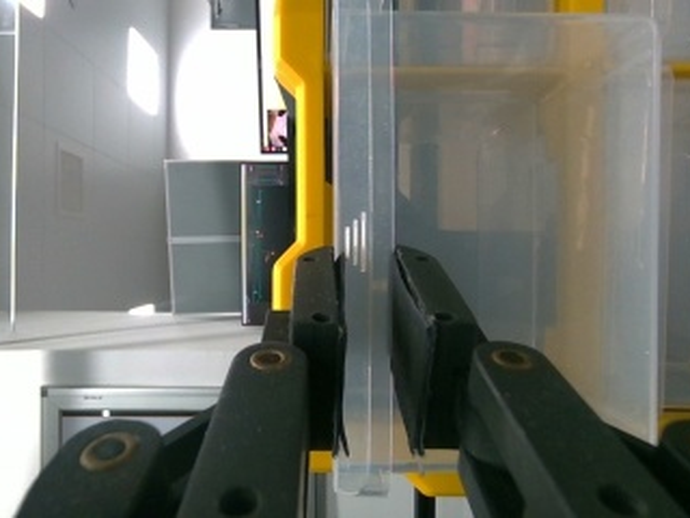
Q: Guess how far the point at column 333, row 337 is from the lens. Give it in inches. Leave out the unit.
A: 3.0
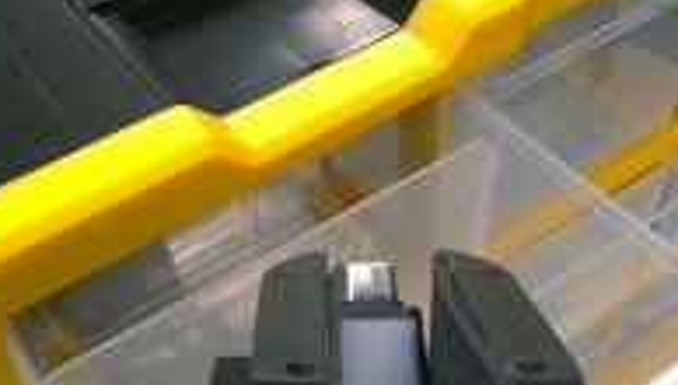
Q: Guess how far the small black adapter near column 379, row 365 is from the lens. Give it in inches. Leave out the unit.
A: 3.6
